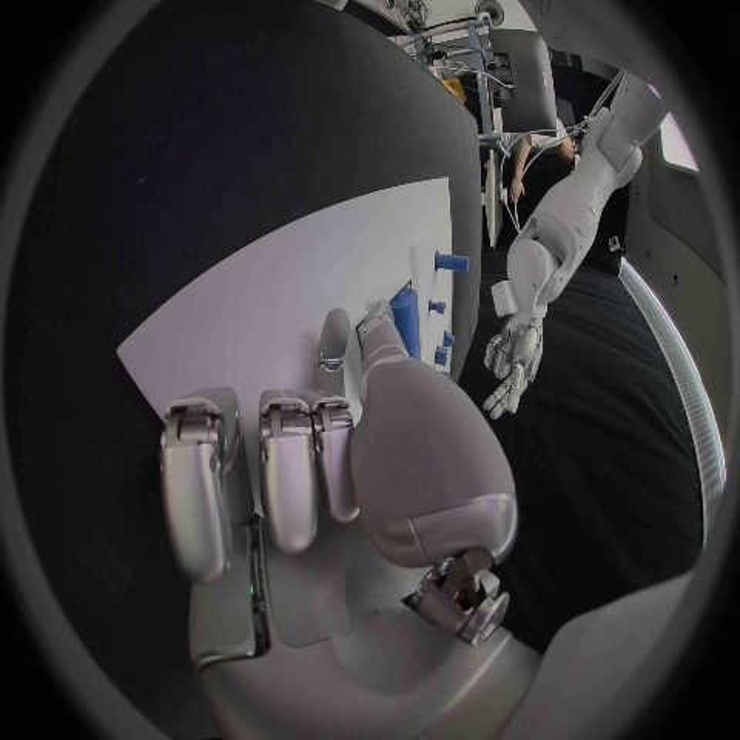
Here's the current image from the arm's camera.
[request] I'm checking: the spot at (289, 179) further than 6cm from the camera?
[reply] Yes.
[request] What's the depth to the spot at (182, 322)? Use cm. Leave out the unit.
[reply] 6.9
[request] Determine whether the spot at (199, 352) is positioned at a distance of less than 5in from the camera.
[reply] Yes.
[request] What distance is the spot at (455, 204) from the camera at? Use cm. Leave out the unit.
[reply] 31.0
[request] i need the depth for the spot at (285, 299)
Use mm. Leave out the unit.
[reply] 109
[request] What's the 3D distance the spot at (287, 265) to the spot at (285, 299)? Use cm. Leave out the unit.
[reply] 1.5
